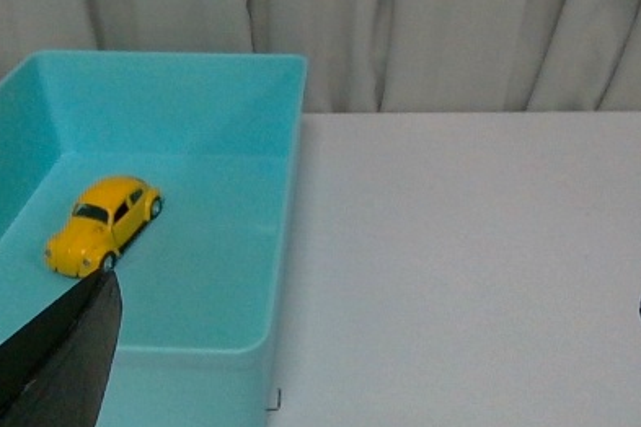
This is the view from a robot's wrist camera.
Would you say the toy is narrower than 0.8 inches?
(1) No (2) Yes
(1) No
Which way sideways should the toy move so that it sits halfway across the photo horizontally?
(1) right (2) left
(1) right
